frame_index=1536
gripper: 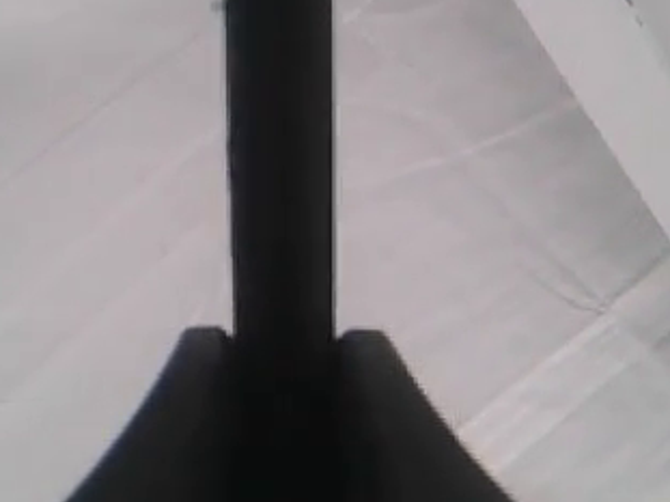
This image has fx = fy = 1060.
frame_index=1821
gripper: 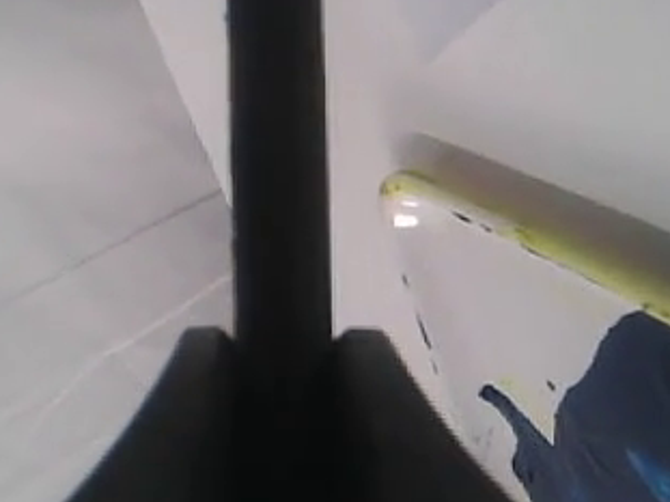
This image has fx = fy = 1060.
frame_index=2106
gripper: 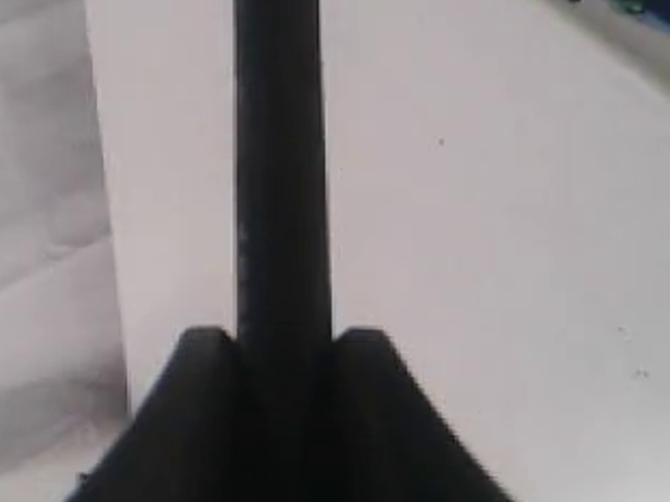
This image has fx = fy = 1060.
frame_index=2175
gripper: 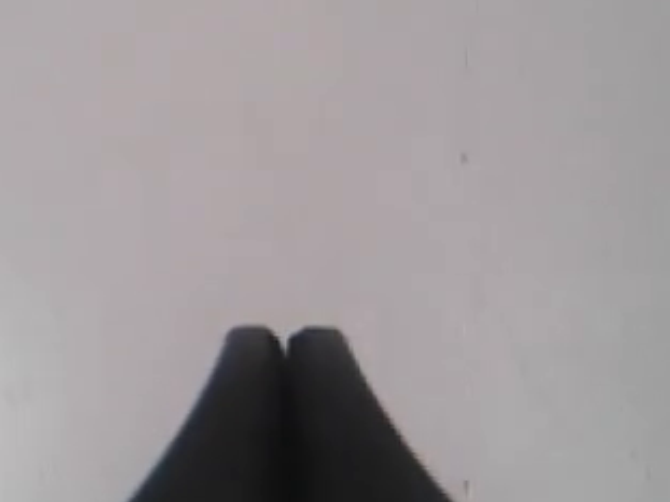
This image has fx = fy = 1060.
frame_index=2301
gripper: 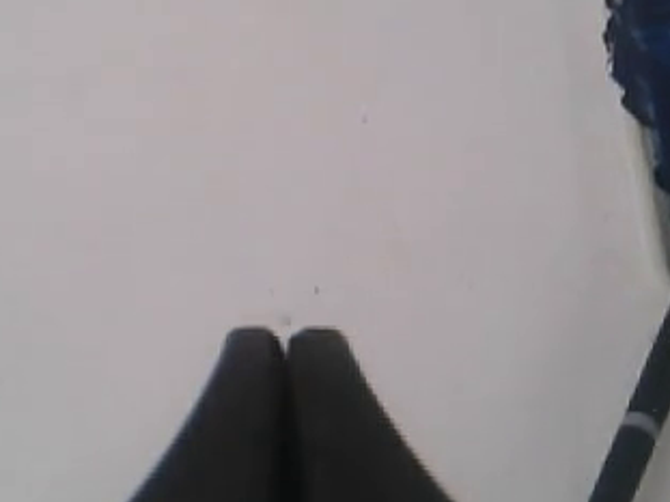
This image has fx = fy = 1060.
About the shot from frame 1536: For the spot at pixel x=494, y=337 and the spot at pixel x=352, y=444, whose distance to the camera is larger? the spot at pixel x=494, y=337
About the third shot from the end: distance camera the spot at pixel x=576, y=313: 0.38 m
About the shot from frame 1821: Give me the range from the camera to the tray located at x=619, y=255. 0.23 m
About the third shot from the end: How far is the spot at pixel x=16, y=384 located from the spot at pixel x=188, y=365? 0.96 m
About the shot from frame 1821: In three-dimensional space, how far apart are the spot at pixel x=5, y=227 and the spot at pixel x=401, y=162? 0.32 m
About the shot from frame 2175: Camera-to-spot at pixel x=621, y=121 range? 0.29 m
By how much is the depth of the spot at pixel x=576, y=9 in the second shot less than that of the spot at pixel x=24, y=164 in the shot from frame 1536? 0.44 m
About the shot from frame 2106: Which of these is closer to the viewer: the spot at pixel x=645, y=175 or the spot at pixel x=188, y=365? the spot at pixel x=188, y=365
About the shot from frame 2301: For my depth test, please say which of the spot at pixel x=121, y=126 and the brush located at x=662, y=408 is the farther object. the spot at pixel x=121, y=126
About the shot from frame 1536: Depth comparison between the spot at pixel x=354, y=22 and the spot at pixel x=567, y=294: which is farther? the spot at pixel x=567, y=294
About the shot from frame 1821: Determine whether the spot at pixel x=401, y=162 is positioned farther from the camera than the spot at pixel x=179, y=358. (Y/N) Y
